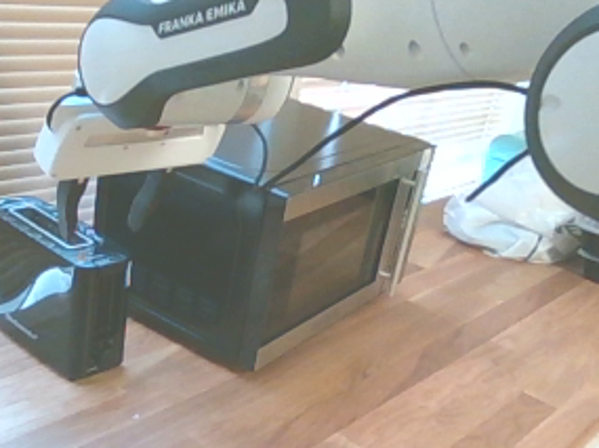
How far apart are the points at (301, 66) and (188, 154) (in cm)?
36.4
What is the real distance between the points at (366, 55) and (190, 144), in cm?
38.3
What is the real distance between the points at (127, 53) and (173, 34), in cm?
4.7
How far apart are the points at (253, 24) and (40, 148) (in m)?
0.319
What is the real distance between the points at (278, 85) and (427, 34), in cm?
21.5
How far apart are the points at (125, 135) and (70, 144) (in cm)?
6.1
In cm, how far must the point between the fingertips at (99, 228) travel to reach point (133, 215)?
4.2
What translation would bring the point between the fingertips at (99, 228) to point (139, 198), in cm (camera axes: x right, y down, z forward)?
4.3, -3.2, 0.2
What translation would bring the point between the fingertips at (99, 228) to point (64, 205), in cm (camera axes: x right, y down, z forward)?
-2.7, -1.9, -6.0
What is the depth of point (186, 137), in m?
0.855
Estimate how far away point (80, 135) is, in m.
0.765
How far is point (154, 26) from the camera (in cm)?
58.3
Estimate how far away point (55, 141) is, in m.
0.761
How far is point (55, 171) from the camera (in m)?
0.781
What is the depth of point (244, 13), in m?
0.526
